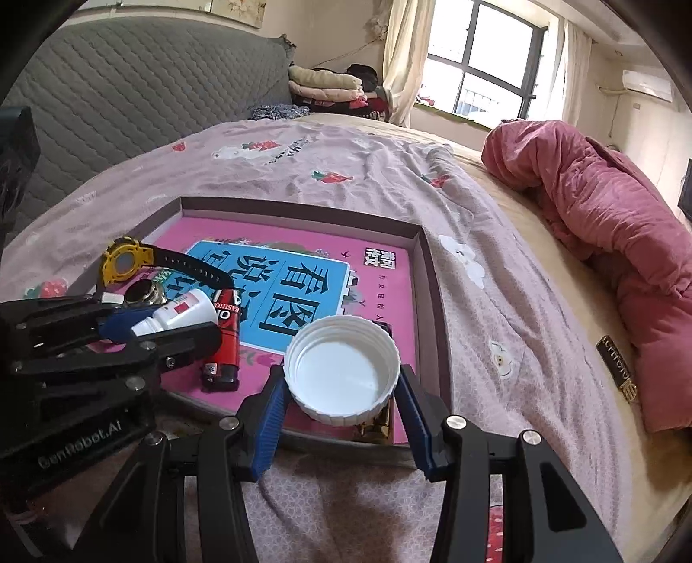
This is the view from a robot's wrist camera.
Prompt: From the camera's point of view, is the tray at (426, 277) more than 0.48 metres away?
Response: no

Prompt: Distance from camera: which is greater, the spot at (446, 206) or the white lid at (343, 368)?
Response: the spot at (446, 206)

